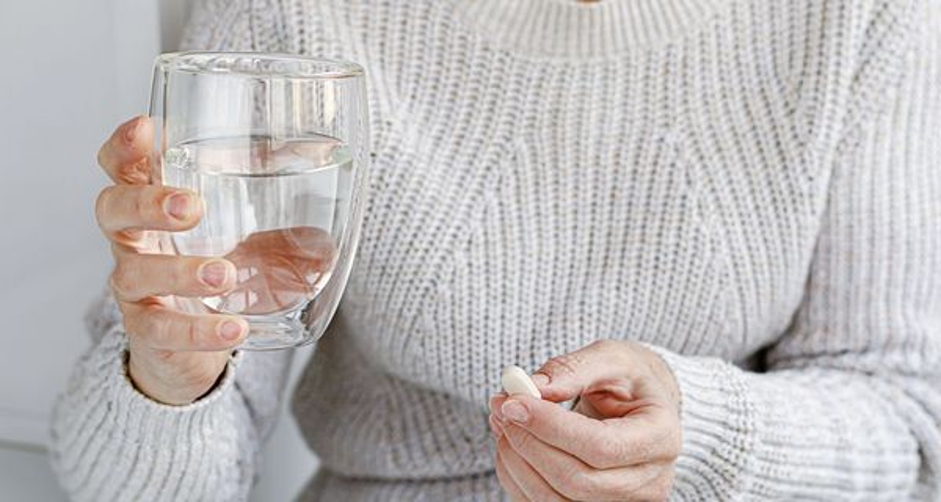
Depth to the clear glass tumbler at <267, 181>, please. Answer in inches. Roughly is fine.
Answer:
32 in
distance from camera to pixel <397, 101>? Answer in inches. Roughly is fine.
Answer:
42 in
i need the depth for pixel <882, 181>
Answer in inches. Roughly is fine.
Answer:
42 in
Tell me the distance between the camera and pixel <8, 30>. Answer in inches. Roughly is fine.
Answer:
42 in
